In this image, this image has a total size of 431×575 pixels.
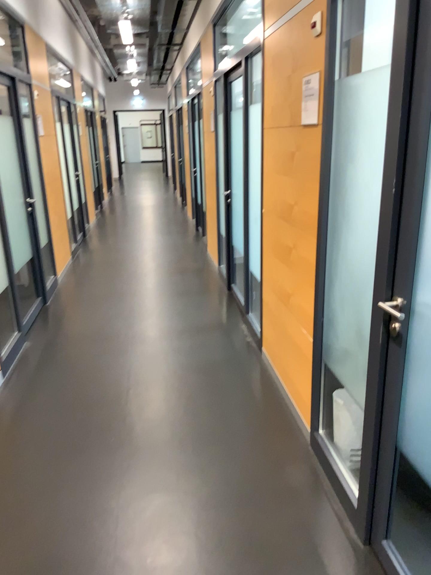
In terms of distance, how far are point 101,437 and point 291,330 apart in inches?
47.0

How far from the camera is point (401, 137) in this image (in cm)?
141

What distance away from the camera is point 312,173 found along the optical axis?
2.34 m

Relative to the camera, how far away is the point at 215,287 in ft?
16.0

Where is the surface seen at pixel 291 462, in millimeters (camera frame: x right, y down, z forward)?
(382, 897, 2357)

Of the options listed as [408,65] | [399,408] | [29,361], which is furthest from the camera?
[29,361]

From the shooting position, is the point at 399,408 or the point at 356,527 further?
the point at 356,527

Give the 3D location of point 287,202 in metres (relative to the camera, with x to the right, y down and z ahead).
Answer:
(0.39, -0.42, 2.54)

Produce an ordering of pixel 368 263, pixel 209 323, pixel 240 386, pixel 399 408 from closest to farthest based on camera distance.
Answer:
pixel 399 408
pixel 368 263
pixel 240 386
pixel 209 323

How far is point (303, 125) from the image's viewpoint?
2.34 m

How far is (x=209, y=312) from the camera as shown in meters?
4.29

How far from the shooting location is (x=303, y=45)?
2.25 metres

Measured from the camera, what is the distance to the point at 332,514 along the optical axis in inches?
79.5

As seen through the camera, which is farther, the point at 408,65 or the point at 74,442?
the point at 74,442

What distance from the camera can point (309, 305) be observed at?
2.35 m

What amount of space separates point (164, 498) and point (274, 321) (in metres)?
1.23

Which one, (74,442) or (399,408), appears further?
(74,442)

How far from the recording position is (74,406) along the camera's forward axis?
9.48 feet

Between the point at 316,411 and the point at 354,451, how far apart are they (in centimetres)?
35

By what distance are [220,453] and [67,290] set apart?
3.06 m

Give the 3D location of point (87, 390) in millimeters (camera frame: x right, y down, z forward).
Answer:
(-817, 705, 3066)

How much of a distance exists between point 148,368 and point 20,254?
1380 mm

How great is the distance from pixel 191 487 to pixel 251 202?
85.6 inches
